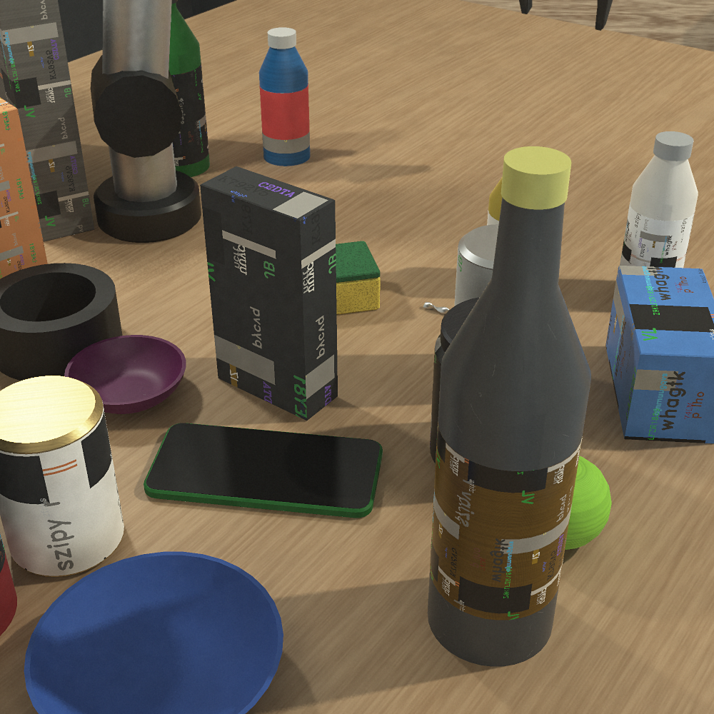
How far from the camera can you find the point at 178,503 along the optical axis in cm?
73.0

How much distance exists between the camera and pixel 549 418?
0.514 meters

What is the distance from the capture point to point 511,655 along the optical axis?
2.011 ft

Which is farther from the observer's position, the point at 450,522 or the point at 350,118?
the point at 350,118

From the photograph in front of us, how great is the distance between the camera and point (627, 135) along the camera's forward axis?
1.244 metres

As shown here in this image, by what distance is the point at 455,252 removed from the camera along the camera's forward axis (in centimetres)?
101.7

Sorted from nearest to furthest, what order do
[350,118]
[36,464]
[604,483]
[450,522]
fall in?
[450,522] → [36,464] → [604,483] → [350,118]

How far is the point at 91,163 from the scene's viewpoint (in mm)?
1181

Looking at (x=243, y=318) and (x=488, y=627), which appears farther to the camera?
(x=243, y=318)

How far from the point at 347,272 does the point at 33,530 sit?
36.9 cm

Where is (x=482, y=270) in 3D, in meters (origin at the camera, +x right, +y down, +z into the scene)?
(0.090, -0.062, 0.763)

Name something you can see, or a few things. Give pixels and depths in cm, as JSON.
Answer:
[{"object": "box", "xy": [273, 288], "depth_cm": 75.6}, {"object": "bowl", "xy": [156, 640], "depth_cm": 62.8}]

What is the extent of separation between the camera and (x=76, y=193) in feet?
3.361

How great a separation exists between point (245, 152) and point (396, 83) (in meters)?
0.281

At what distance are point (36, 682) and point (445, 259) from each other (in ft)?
1.865

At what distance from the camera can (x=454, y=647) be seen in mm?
621

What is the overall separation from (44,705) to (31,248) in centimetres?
47.9

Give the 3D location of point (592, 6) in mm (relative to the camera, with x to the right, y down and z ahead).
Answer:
(784, -1169, 3536)
